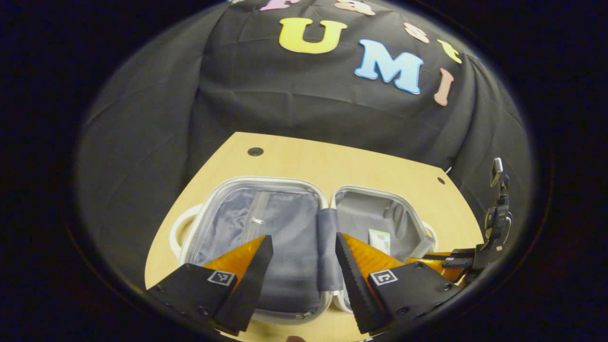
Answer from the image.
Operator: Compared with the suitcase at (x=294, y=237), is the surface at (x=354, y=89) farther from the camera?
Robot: yes
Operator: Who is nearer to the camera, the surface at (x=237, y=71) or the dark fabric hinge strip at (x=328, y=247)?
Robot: the dark fabric hinge strip at (x=328, y=247)
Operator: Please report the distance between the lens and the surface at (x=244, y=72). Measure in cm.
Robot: about 65.4 centimetres
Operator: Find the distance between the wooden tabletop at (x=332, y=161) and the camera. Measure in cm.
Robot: about 57.8 centimetres
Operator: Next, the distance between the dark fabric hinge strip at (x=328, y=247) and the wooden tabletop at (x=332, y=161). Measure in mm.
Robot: about 412 millimetres
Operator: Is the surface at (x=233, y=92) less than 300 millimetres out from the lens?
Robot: no
